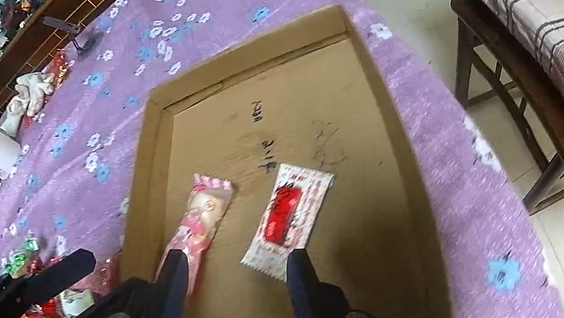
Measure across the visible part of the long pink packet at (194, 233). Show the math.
Actual size ≈ 2.6 cm
Edge pixels: (178, 227), (211, 241)
Size in pixels = √((211 - 178)² + (241 - 227)²) = 36 px
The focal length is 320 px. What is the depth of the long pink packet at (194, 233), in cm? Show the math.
Distance from the camera = focal length · actual size / size in pixels = 320 · 2.6 / 36 = 23.1 cm
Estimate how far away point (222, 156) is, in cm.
27.0
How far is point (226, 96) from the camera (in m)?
0.30
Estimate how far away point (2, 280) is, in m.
0.17
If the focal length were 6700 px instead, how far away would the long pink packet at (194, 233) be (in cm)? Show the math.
Distance from the camera = focal length · actual size / size in pixels = 6700 · 2.6 / 36 = 483.9 cm
